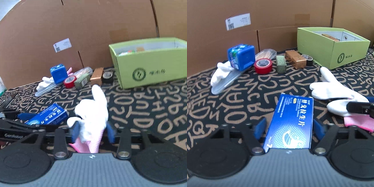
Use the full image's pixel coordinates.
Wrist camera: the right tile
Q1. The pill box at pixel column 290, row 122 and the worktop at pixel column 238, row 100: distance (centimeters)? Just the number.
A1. 12.1

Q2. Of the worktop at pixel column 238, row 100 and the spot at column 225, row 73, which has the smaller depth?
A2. worktop at pixel column 238, row 100

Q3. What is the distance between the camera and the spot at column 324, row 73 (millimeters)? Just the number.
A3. 215

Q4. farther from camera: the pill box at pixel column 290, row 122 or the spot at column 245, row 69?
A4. spot at column 245, row 69

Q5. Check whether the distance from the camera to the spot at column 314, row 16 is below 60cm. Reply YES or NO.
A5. YES

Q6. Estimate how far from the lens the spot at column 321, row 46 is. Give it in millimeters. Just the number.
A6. 262

